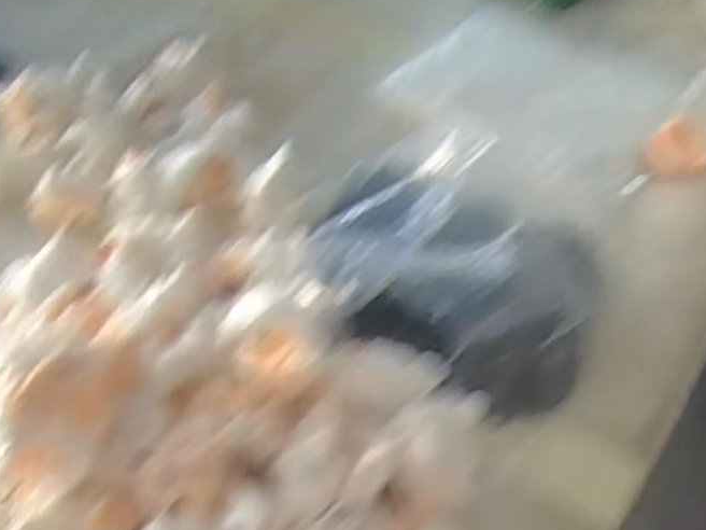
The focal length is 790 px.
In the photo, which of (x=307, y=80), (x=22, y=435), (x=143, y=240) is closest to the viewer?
(x=22, y=435)

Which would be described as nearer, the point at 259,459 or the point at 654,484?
the point at 259,459

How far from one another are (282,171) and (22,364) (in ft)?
0.747

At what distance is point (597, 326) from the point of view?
0.469 metres

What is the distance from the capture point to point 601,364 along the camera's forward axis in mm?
450

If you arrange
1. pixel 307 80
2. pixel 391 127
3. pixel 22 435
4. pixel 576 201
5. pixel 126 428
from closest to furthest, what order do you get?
pixel 22 435
pixel 126 428
pixel 576 201
pixel 391 127
pixel 307 80

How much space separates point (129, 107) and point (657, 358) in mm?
413

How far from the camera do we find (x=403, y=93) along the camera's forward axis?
63.3 cm

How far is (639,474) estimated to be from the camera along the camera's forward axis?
403 mm

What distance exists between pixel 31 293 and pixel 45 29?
15.78 inches

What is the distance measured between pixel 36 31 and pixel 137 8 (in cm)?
9.8

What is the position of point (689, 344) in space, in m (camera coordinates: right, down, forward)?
(0.198, 0.047, 0.465)

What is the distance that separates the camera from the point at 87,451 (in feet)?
1.173

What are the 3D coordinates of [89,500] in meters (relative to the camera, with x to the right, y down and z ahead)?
(-0.122, 0.109, 0.363)

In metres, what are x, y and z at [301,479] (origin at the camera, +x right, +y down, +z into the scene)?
(-0.024, 0.099, 0.361)

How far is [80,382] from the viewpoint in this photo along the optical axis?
0.361 metres

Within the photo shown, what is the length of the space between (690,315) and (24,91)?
0.479 metres

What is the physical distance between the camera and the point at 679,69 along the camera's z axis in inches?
24.36

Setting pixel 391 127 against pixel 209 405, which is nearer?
pixel 209 405

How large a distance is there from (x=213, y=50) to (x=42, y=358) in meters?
0.404

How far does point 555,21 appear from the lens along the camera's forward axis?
0.721 meters

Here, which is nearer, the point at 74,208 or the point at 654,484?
the point at 74,208

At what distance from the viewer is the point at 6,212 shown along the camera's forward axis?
556mm
